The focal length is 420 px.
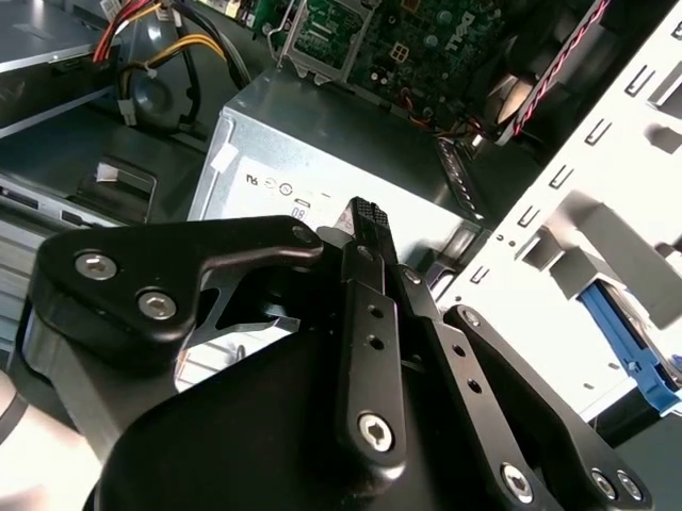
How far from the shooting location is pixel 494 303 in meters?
0.44

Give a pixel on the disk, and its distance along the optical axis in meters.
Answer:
[629, 352], 0.312 meters

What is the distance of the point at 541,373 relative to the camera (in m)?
0.49

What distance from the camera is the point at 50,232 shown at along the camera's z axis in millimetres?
217

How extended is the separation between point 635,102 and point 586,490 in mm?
153

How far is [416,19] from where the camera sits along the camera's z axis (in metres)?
0.28

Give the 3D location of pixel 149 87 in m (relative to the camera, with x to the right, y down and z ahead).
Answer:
(-0.150, -0.131, 0.329)

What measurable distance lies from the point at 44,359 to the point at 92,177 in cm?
16.7

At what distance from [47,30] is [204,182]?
16.1 cm

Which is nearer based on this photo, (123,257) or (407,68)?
(123,257)

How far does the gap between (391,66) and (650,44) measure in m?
0.17

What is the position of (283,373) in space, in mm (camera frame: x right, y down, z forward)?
(-10, 22, 77)

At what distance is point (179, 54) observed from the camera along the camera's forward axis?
31.6cm

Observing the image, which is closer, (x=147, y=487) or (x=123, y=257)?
(x=147, y=487)

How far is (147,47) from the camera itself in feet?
1.03

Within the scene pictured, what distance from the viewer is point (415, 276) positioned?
5.10 inches

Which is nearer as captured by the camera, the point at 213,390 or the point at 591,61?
the point at 213,390

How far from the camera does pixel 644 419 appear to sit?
1751 mm
